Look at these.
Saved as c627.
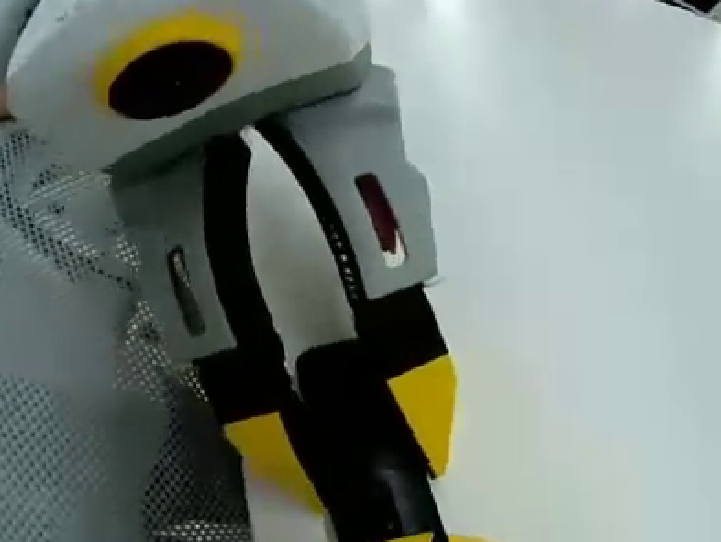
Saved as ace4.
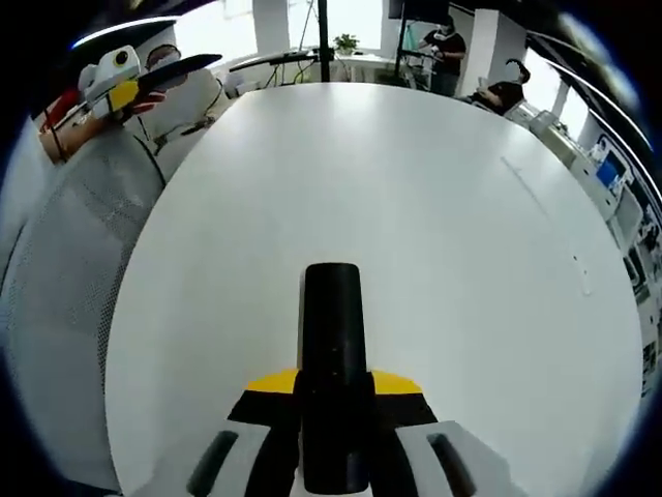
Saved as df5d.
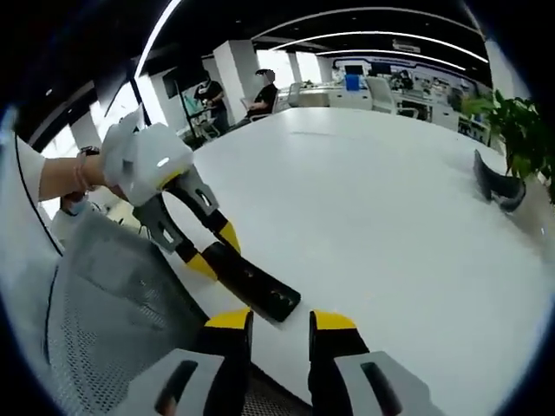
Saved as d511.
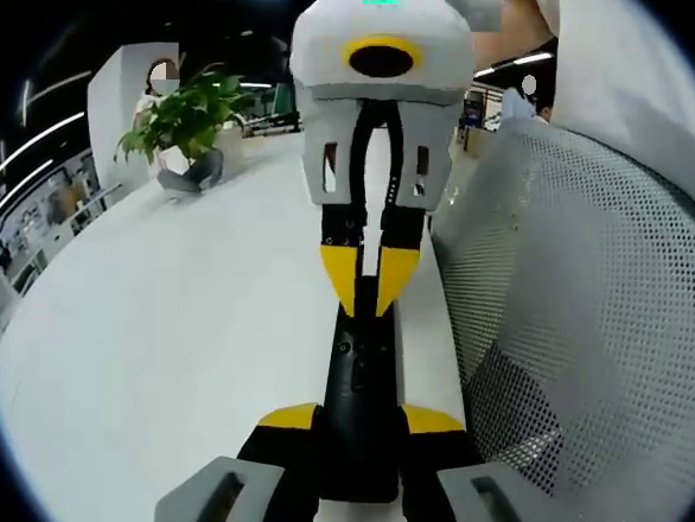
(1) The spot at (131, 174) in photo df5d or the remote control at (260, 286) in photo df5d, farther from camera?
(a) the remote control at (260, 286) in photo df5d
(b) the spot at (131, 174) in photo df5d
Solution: a
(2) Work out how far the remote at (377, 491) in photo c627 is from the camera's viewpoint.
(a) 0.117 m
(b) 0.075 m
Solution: a
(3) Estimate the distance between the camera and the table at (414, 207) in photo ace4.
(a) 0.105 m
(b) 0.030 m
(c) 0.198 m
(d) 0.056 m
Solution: c
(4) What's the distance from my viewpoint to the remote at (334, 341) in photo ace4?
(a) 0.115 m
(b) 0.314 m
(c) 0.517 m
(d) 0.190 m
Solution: a
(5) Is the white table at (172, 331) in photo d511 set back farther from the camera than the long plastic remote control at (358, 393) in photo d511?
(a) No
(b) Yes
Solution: b
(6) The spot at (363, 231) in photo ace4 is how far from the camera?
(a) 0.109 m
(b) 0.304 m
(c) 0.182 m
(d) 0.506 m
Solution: c
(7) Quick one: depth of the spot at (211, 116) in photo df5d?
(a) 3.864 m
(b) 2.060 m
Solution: b
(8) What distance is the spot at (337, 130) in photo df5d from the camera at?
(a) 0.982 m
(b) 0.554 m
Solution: b
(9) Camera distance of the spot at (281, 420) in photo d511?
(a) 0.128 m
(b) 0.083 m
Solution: b
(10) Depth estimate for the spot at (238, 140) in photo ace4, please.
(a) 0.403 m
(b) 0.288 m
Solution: b
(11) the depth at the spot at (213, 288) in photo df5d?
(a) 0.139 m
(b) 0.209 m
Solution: b
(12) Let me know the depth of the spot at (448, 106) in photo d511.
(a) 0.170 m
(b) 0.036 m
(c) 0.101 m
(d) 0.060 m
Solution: c
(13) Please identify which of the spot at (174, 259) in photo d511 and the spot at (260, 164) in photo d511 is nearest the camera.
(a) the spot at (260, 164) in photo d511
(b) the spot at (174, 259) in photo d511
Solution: b
